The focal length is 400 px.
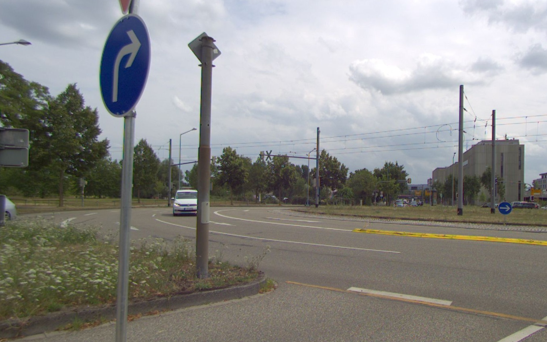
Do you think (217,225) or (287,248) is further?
(217,225)

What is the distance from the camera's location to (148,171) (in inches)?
2450

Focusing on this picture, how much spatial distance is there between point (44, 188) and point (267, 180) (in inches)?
1738

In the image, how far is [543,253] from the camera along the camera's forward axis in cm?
871

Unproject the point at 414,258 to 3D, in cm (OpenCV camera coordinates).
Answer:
(296, 177, 805)

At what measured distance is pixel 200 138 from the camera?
6382 mm

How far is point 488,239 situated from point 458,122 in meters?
17.5

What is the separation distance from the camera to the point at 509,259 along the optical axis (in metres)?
8.05

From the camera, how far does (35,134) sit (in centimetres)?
3816

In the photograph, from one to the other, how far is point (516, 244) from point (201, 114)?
29.2 ft

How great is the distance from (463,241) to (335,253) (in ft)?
14.6

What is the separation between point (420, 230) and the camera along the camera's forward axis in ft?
43.1

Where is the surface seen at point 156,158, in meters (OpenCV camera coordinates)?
(-17.88, -1.77, 63.18)

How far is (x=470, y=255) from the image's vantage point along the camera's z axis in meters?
8.36

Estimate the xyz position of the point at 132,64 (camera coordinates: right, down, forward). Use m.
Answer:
(-0.78, -0.57, 2.32)

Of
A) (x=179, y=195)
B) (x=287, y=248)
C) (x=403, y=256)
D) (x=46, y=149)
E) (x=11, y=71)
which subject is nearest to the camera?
(x=403, y=256)

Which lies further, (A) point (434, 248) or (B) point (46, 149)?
(B) point (46, 149)

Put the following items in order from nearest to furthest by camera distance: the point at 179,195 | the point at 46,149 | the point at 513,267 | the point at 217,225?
the point at 513,267
the point at 217,225
the point at 179,195
the point at 46,149

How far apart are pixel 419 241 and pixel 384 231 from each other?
265cm

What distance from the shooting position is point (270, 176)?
232 feet

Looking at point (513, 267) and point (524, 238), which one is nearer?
point (513, 267)

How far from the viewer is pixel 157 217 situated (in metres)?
19.4

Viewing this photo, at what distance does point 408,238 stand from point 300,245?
3.51m
